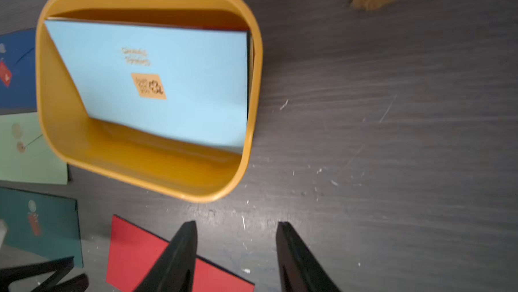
The way the red envelope at pixel [138, 248] must go, vertically in the frame, to land at the shallow mustard-yellow plastic box at pixel [151, 157] is up.
To come in line with the gripper, the shallow mustard-yellow plastic box at pixel [151, 157] has to travel across the image to the right.
Pushing the red envelope at pixel [138, 248] to the light blue envelope at pixel [159, 80] moves it, in depth from the camera, closer
Along the image's vertical axis, the light blue envelope at pixel [159, 80] is displaced from the red envelope at pixel [138, 248] in this direction: up.
In the image, the sideways direction toward the light blue envelope at pixel [159, 80] for the gripper is left.
